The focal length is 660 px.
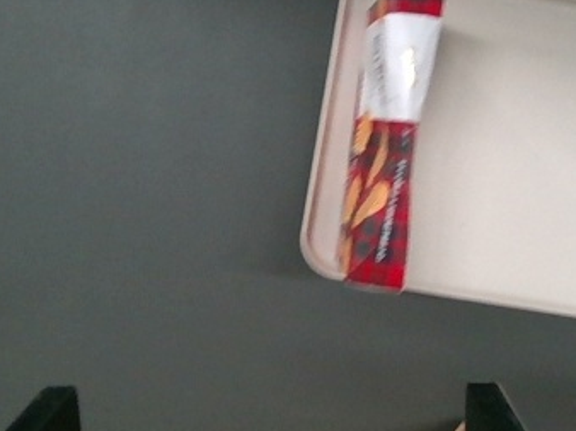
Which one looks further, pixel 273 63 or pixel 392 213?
pixel 273 63

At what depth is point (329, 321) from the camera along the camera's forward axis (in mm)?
577

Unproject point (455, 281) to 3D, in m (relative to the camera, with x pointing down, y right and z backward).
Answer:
(0.057, 0.145, -0.567)

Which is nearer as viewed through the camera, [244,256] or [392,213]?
[392,213]

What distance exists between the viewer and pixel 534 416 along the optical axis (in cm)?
58.2

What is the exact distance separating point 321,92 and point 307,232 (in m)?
0.119

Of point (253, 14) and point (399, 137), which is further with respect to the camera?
point (253, 14)

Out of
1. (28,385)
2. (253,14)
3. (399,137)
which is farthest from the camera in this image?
(28,385)

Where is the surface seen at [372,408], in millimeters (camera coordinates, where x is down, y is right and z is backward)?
(168, 75, -586)

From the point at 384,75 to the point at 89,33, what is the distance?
0.257 m

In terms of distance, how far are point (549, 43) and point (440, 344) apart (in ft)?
0.899

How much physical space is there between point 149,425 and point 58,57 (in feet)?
1.071

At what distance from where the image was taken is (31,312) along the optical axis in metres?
0.585

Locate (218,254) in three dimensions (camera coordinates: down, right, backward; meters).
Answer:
(0.033, -0.058, -0.573)

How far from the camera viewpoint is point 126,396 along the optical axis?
0.592 metres

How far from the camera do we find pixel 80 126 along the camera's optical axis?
1.844ft

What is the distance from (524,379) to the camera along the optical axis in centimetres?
57.8

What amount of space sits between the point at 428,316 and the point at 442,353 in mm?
36

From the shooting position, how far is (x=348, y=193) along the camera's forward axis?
534 mm

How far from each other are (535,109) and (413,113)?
16.2 cm

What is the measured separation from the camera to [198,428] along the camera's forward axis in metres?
0.593

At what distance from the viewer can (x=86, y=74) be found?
1.824 ft

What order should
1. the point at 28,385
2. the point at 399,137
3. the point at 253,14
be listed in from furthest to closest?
the point at 28,385, the point at 253,14, the point at 399,137
